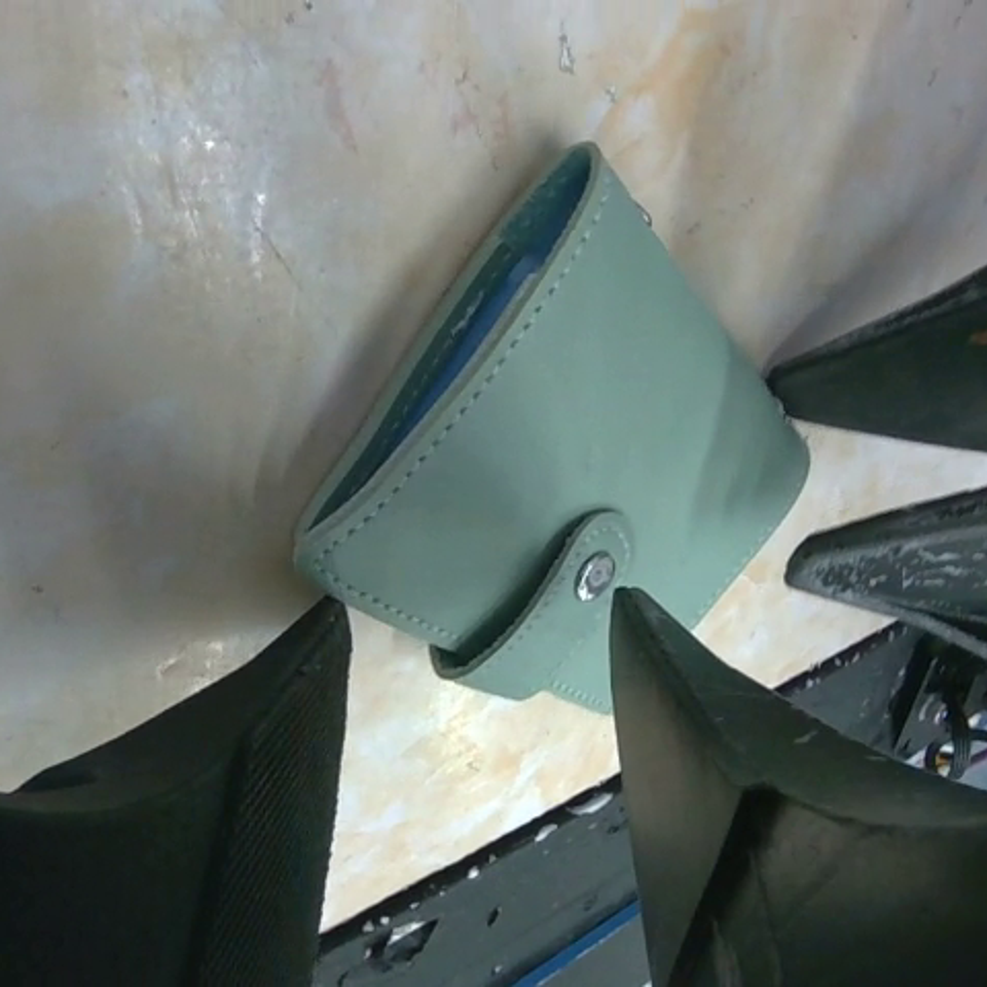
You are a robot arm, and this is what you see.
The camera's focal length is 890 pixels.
[request] How far does the card holder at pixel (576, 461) sit to either side of the jaws? Reply in plain English.
[reply] Close to 0.015 m right.
[request] 0.008 m forward along the gripper axis — would that still leave it short of the card holder? Reply YES or NO.
[reply] YES
